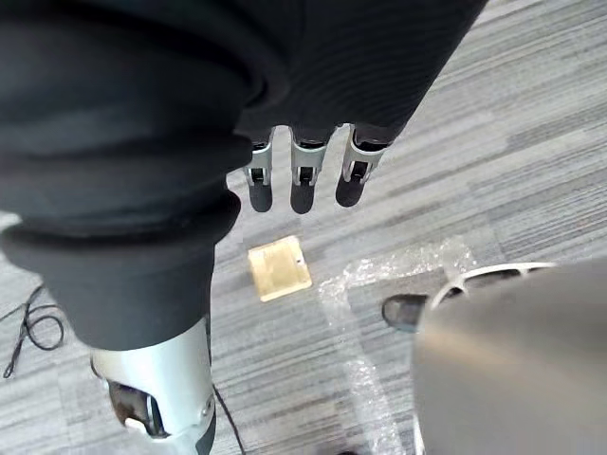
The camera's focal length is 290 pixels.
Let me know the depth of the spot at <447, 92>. 61.4 cm.
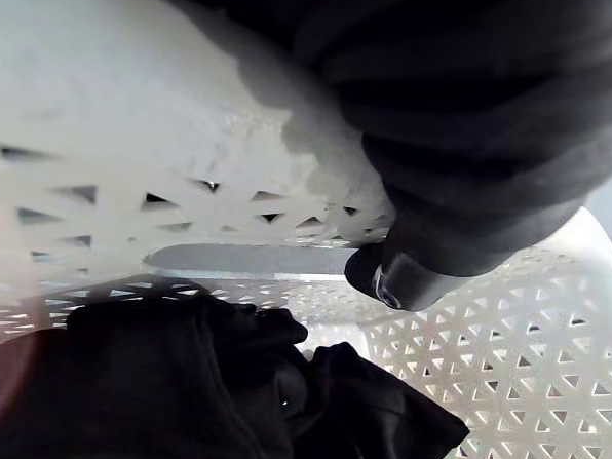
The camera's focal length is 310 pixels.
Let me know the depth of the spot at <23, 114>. 4.6 cm.
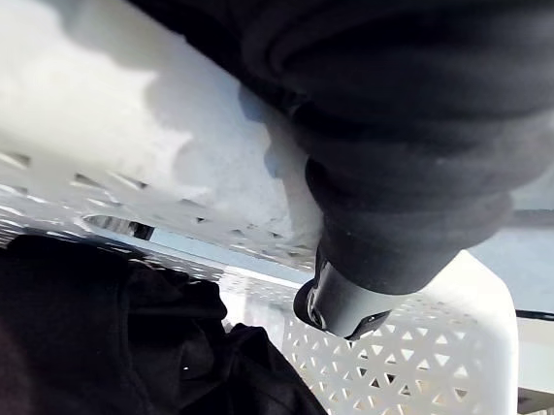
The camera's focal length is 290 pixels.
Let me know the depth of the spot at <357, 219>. 6.8 cm.
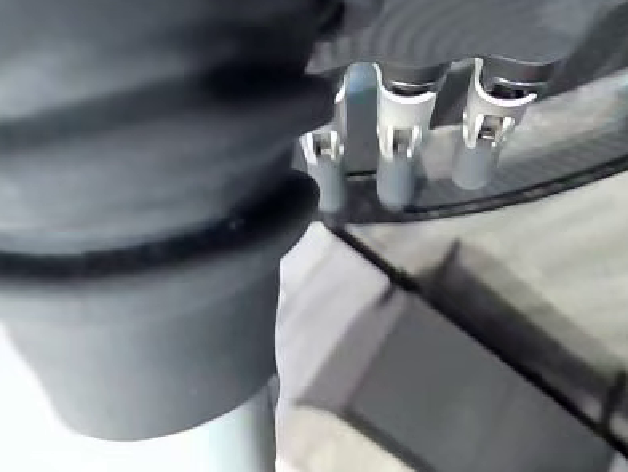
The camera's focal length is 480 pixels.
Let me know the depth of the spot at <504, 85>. 12.5 cm.
